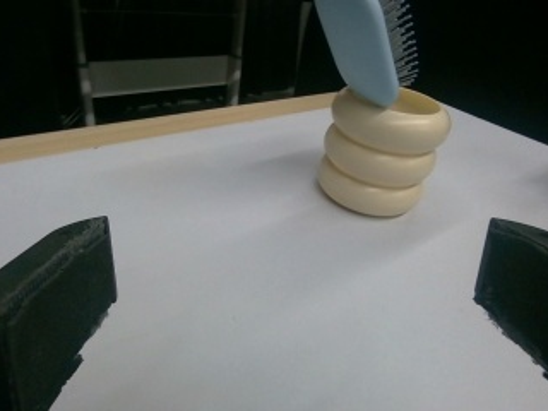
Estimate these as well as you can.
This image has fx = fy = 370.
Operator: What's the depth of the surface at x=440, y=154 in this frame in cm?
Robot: Around 49.5 cm.
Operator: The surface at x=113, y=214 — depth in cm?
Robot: Around 29.7 cm.
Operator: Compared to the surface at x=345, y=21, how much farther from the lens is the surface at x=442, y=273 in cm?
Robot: Around 4.7 cm.
